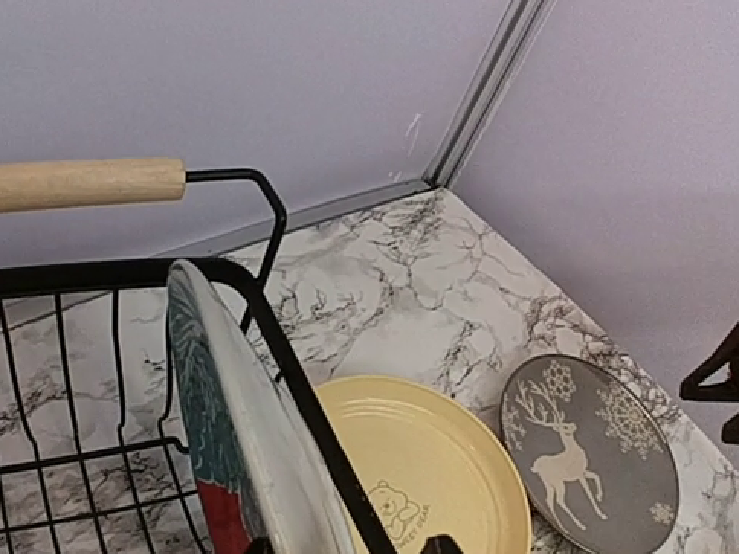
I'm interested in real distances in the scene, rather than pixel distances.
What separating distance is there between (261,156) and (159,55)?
0.517ft

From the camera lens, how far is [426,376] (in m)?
0.433

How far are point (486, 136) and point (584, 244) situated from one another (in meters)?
0.194

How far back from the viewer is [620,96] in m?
0.533

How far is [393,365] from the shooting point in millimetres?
430

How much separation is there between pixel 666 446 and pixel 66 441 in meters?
0.526

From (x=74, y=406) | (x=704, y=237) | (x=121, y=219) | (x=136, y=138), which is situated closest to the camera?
(x=74, y=406)

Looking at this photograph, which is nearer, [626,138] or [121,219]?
[121,219]

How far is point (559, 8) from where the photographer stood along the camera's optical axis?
1.782ft

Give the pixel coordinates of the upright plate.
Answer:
(255, 420)

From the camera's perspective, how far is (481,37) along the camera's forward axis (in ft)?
1.853

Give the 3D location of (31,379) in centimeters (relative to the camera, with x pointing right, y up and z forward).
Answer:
(-23.2, -6.9, 29.7)

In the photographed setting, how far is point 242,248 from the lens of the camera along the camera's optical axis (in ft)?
1.538

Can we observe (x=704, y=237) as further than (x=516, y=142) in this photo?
No

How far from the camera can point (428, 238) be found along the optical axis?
584 mm

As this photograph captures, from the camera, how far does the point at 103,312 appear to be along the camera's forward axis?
36.0 centimetres

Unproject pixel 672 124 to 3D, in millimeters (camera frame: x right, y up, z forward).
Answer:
(344, 174, 500)

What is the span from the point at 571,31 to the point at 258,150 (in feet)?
1.319
